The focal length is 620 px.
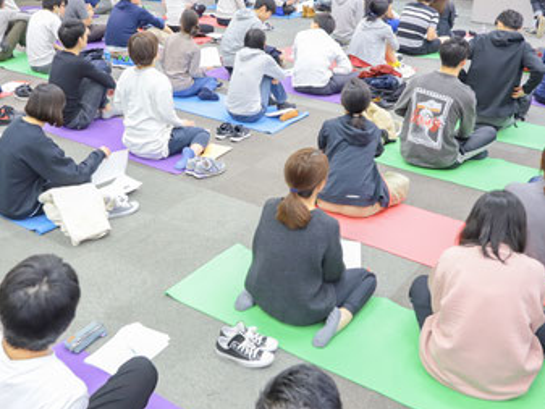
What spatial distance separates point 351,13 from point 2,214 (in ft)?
18.1

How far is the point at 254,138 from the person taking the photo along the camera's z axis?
5.67 meters

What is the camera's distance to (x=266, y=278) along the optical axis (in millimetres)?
3086

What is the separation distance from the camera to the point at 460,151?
16.9 ft

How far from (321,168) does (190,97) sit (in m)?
4.01

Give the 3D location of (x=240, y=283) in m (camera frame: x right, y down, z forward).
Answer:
(-0.19, 0.45, 3.56)

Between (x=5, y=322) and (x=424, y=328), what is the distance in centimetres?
196

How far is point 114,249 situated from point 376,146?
184 centimetres

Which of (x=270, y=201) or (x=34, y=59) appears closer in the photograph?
(x=270, y=201)

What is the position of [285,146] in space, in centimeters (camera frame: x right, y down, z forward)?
(11, -52, 552)

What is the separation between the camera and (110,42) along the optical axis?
7.49 meters

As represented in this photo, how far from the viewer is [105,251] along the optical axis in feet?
12.7

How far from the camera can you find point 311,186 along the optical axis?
9.41 feet

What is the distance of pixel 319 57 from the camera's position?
652 cm

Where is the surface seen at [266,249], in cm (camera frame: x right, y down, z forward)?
(-3, 22, 300)

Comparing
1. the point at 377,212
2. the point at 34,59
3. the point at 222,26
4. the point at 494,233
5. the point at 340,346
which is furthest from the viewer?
the point at 222,26

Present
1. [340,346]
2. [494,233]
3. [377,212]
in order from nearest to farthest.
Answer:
[494,233] < [340,346] < [377,212]

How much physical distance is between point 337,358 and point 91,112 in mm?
3658

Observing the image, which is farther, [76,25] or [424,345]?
[76,25]

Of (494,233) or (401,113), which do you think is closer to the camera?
(494,233)

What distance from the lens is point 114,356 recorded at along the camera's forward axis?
2.97 meters

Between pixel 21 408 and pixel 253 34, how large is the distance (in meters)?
4.31

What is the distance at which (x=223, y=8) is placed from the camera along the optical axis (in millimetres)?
9233
